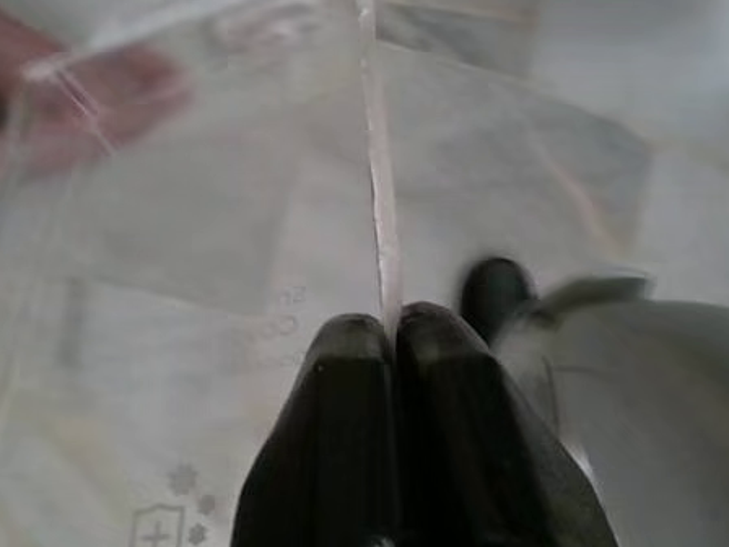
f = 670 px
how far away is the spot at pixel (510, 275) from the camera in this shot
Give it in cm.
Roughly 61 centimeters
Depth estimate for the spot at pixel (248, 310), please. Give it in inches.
Roughly 5 inches
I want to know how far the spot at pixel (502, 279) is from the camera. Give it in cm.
Roughly 61 centimeters
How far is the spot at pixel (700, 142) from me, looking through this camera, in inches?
Roughly 24 inches
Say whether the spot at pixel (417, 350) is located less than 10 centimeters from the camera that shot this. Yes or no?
Yes
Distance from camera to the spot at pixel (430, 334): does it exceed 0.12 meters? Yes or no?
No
